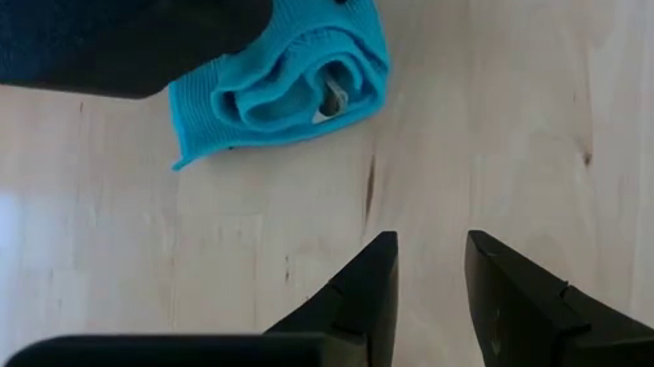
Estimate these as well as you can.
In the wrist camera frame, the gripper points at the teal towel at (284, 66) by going up.
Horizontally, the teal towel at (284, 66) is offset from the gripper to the left.
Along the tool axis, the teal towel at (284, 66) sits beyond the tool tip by 68 millimetres.
